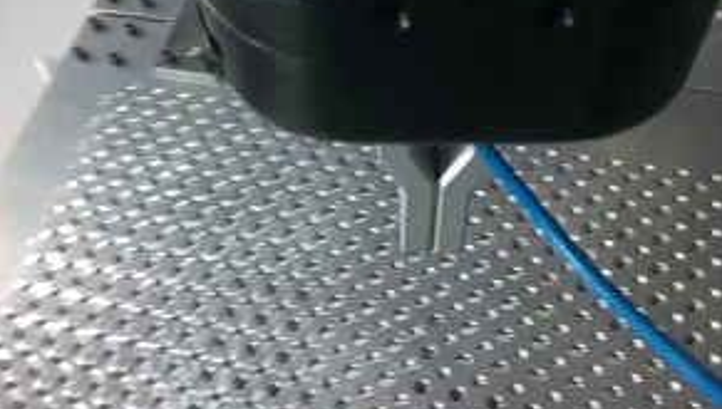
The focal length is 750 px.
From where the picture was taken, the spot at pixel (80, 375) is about 43.7 centimeters away.
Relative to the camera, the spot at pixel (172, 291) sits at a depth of 46.0 centimeters.
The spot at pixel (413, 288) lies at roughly 44.8 centimeters from the camera.
